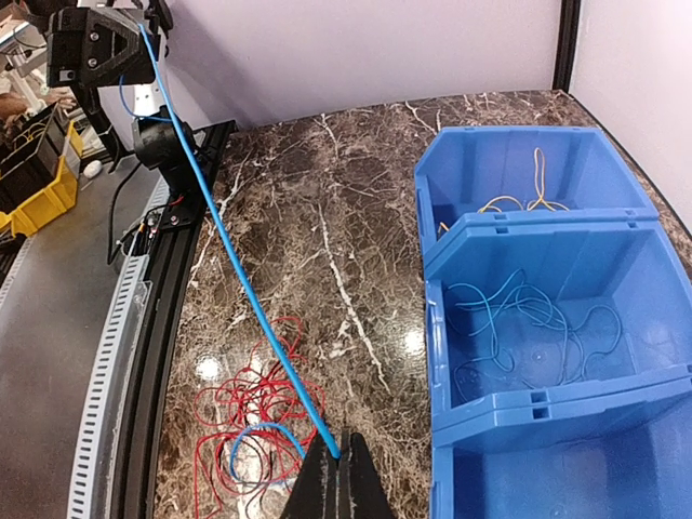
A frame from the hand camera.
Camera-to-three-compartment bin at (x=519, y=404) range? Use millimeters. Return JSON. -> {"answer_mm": 199}
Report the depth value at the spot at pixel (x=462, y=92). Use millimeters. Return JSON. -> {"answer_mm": 698}
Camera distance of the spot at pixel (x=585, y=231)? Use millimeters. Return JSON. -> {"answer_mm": 271}
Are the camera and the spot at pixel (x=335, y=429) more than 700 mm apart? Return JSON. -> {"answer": false}
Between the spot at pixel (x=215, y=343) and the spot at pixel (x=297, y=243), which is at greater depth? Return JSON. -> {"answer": "spot at pixel (x=297, y=243)"}
